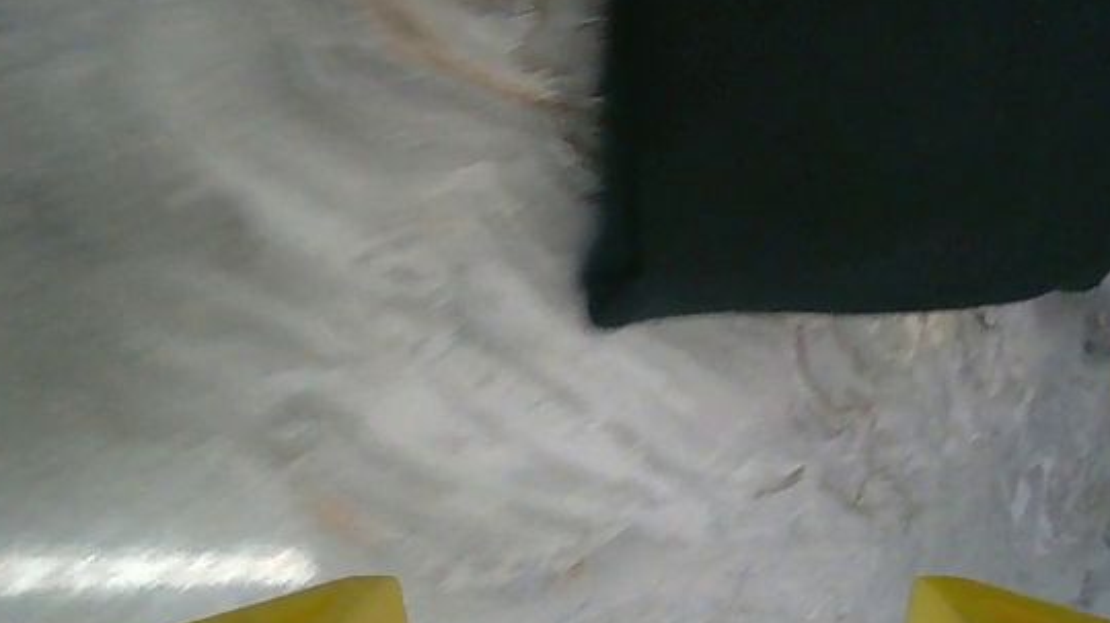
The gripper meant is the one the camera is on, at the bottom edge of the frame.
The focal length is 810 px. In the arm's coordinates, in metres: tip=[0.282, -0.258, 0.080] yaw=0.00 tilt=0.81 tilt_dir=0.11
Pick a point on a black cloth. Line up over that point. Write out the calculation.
Black cloth: at (891, 33)
Going straight down, the gripper lands at: (376, 430)
Gap right in the picture ≈ 0.133 m
Gap up in the picture ≈ 0.060 m
Picture right, in the arm's axes = (cos(yaw), sin(yaw)) = (cos(0.00), sin(0.00)) = (1.000, 0.000)
Picture up, in the arm's axes = (-sin(yaw), cos(yaw)) = (0.000, 1.000)
Move = gap right · picture right + gap up · picture up = 0.133 · (1.000, 0.000) + 0.060 · (0.000, 1.000) = (0.133, 0.060) m
Goal = tip + move = (0.282, -0.258) + (0.133, 0.060) = (0.415, -0.198) m
Length of the move = √(0.133² + 0.060²) = 0.146 m
Lined up already (within 0.02 m)? 0.146 ≥ 0.02, so no
